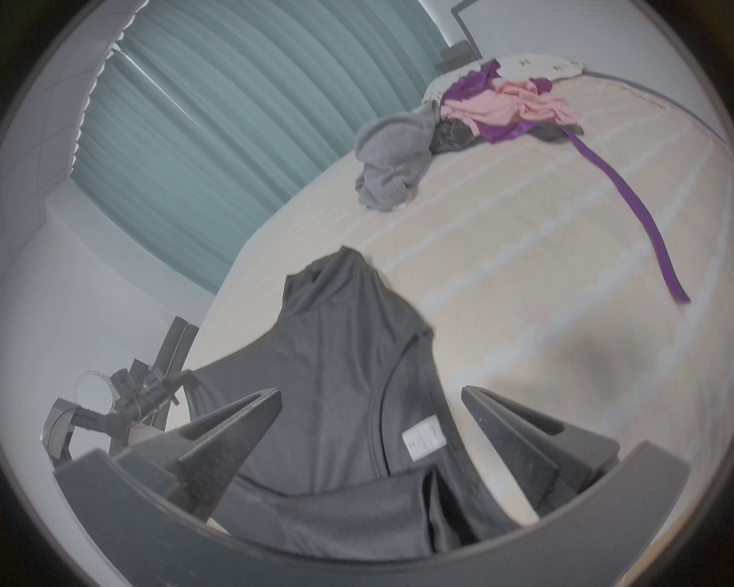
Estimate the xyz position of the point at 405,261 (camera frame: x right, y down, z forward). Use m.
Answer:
(0.047, -0.038, 0.232)

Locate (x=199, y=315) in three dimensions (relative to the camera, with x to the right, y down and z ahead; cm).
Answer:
(-209.5, 26.6, 202.5)

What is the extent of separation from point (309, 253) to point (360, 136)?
10.38 inches

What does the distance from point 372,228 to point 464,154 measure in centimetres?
22.1

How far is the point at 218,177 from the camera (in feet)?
4.105

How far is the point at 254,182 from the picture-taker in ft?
4.429

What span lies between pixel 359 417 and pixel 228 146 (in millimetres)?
1860

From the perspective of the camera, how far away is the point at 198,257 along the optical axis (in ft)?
5.953

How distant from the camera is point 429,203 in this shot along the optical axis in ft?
0.883

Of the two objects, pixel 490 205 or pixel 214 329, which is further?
pixel 214 329

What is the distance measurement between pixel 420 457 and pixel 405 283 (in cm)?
16.3

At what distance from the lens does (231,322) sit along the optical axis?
21.04 inches

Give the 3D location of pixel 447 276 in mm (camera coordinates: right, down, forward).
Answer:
(80, -18, 188)

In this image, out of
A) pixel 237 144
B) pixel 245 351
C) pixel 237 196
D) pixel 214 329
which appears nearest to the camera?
pixel 245 351

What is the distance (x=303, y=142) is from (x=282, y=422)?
5.341 feet

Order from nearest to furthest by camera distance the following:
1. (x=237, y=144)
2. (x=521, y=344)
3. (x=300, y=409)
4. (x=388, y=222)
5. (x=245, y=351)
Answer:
(x=521, y=344) → (x=300, y=409) → (x=388, y=222) → (x=245, y=351) → (x=237, y=144)

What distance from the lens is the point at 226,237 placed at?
5.557 feet

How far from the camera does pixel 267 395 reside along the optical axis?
0.263 ft

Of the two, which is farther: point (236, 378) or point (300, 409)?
point (236, 378)

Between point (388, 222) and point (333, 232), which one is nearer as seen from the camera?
point (388, 222)

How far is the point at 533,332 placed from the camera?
11.7cm

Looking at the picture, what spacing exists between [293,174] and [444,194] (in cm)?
150.6

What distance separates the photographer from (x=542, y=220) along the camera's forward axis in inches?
5.91
